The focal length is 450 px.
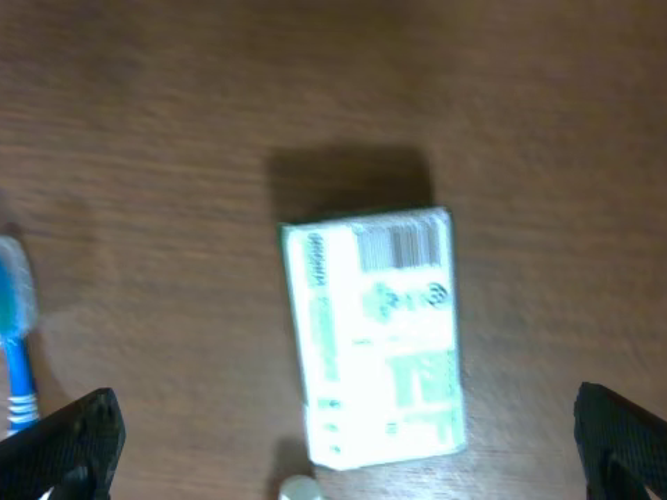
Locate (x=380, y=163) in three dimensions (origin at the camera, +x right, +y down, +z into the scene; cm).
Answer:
(1.7, -3.2, 16.5)

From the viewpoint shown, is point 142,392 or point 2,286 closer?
point 2,286

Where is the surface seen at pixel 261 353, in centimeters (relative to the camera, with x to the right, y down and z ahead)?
(-2.8, 4.1, 17.9)

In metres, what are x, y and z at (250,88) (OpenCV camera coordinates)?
(-0.030, -0.058, 0.161)

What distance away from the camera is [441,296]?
0.478 feet

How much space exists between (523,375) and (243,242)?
123mm

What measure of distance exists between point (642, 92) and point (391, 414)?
0.146 metres

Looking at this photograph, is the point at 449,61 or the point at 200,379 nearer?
the point at 449,61

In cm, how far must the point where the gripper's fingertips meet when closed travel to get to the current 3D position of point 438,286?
6.4

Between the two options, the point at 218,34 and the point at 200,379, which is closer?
the point at 218,34

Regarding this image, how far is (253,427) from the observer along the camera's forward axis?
185mm

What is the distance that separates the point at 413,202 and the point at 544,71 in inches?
2.57

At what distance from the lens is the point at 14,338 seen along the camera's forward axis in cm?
16.2

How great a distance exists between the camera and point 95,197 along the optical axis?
0.554ft

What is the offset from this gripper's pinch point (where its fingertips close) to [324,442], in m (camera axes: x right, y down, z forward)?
(-0.003, 0.032, 0.060)

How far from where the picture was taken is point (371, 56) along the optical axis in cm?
15.9

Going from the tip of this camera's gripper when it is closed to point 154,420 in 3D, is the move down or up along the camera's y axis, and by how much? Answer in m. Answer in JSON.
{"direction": "down", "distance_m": 0.035}

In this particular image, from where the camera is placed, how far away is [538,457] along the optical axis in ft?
0.612

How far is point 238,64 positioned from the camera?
16.0 cm

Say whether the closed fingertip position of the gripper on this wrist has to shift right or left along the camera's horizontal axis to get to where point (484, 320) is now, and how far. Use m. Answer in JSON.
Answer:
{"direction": "right", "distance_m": 0.059}

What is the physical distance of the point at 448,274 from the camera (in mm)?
145

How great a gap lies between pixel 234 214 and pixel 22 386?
0.107 metres

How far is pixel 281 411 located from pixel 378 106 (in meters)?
0.125

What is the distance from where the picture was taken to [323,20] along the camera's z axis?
157 mm

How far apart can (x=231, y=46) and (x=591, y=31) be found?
0.417 ft
